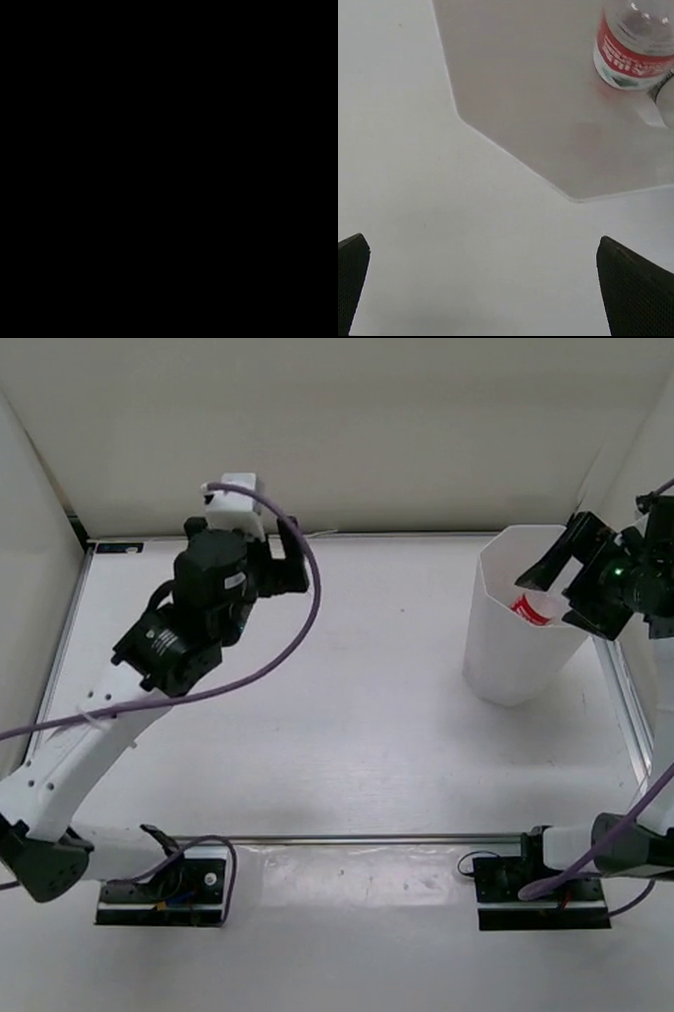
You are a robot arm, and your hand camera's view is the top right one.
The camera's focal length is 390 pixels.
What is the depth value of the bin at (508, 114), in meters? 0.255
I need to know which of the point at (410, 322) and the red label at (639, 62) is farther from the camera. point at (410, 322)
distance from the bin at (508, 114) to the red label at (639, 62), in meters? 0.089
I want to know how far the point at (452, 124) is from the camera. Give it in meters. 0.600
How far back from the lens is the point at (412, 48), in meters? 0.629
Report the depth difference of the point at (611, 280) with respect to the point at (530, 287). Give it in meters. -0.427
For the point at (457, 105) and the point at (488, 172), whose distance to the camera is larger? point at (488, 172)
